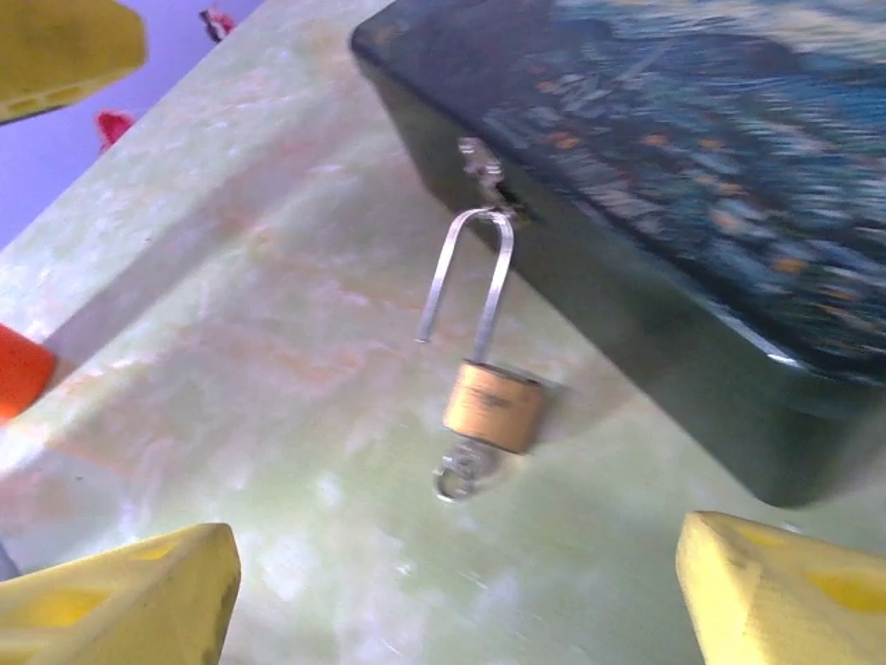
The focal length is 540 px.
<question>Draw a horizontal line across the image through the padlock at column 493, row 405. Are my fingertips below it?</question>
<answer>Yes.</answer>
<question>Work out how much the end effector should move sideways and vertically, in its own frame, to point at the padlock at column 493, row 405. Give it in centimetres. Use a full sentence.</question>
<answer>To center the padlock at column 493, row 405 on the tool axis, the gripper moves 1.4 cm to the right and 2.9 cm down.</answer>
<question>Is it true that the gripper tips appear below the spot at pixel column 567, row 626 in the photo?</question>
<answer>No.</answer>
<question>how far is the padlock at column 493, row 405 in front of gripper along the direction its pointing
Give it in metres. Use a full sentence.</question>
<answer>In the gripper's forward direction, the gap from the tips to the padlock at column 493, row 405 measures 0.090 m.</answer>
